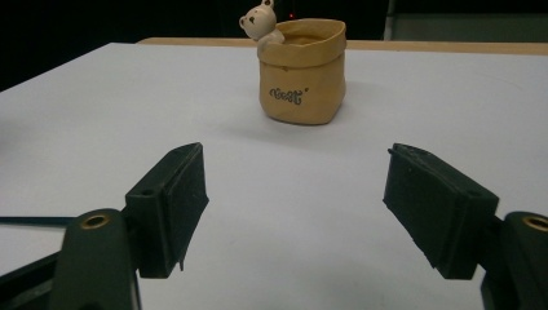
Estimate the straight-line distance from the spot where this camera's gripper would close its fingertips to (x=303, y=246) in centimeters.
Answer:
7.5

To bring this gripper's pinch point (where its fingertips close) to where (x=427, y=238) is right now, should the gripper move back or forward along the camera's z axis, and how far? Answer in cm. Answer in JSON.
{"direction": "back", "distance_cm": 3.2}

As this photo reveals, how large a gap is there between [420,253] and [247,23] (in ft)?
0.667

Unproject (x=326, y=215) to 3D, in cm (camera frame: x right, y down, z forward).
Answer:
(3.5, 4.0, 18.4)

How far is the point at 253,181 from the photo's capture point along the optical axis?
8.61 inches

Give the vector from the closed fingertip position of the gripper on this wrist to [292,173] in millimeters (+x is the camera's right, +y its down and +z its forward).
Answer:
(6, 8, 107)

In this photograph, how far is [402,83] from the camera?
0.303m

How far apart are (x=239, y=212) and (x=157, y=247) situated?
127 millimetres

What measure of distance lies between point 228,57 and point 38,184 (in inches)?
11.85

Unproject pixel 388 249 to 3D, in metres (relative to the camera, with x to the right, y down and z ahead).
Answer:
(0.065, 0.054, 0.159)

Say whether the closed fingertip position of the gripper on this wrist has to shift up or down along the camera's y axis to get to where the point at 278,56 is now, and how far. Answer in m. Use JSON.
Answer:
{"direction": "up", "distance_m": 0.087}

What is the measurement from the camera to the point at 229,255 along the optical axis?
17.2cm

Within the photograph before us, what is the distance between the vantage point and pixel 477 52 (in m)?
0.370

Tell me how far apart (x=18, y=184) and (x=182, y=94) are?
0.190m

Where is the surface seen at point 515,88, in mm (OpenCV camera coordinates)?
(230, -63, 265)

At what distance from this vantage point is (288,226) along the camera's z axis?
18.2 cm

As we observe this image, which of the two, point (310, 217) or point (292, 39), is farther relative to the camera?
point (292, 39)

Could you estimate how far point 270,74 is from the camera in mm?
245

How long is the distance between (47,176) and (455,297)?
1.096 ft

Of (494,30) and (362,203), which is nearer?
(362,203)

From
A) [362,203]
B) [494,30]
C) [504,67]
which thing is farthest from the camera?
[494,30]

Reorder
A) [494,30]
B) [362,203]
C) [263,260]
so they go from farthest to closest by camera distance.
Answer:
1. [494,30]
2. [362,203]
3. [263,260]

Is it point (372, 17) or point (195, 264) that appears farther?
point (372, 17)

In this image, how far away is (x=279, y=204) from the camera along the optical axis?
197 mm

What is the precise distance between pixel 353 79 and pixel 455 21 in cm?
140.3

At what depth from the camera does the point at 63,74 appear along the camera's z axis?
50.1cm

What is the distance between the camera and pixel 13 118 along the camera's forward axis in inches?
15.06
